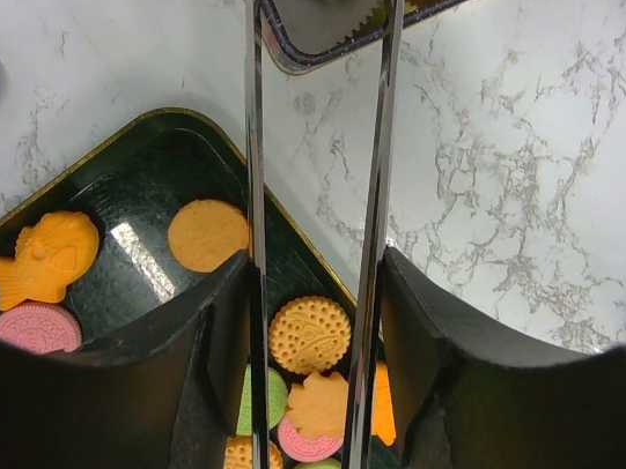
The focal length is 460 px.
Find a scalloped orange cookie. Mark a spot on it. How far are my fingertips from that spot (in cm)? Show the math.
Where the fingertips would meet: pixel (315, 259), depth ≈ 14.9 cm
Scalloped orange cookie: pixel (309, 330), depth ≈ 26.4 cm
Forward = object depth - fingertip depth = 26.4 - 14.9 = 11.5 cm
Right of the fingertips ≈ -0.5 cm
Down from the fingertips ≈ 5.6 cm
Straight-line distance = sqrt(forward^2 + right^2 + down^2) = sqrt(11.5^2 + (-0.5)^2 + 5.6^2) = 12.8 cm
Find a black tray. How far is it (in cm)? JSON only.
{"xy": [170, 159], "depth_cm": 24.5}
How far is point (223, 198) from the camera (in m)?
0.253
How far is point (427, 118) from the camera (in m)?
0.275
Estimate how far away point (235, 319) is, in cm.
11.0
